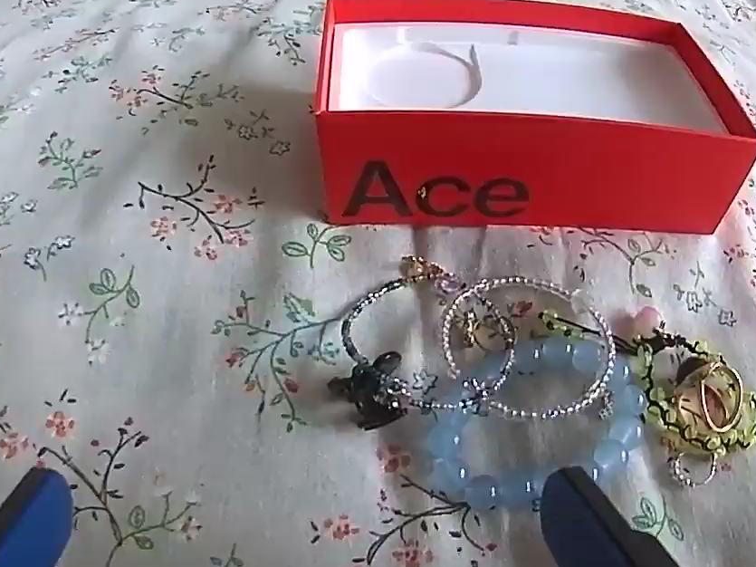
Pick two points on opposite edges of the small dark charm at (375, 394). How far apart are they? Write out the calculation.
True size ≈ 2.0 cm
Endpoints: (361, 365), (390, 423)
Size in pixels = √((390 − 361)² + (423 − 365)²) = 65 px
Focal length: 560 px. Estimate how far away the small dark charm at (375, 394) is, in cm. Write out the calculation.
Depth = focal length × true size ÷ size in pixels = 560 × 2.0 ÷ 65 = 17.2 cm
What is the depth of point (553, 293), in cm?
19.4
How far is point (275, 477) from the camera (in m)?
0.171
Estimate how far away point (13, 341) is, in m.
0.200
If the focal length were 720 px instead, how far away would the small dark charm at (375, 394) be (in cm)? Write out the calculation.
Depth = focal length × true size ÷ size in pixels = 720 × 2.0 ÷ 65 = 22.2 cm
